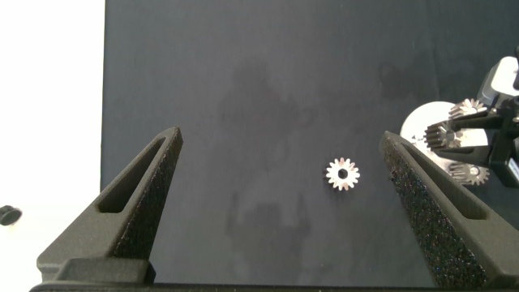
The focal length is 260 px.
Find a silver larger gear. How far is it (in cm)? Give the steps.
Location: (343, 174)
Edges: (330, 163), (354, 184)
Size in pixels = √((354 − 330)² + (184 − 163)²) = 32 px
Actual size ≈ 4.9 cm
Distance = focal length × actual size / size in pixels = 260 × 4.9 / 32 = 39.8 cm
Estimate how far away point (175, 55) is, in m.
0.478
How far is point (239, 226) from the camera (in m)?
0.421
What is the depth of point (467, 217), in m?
0.081
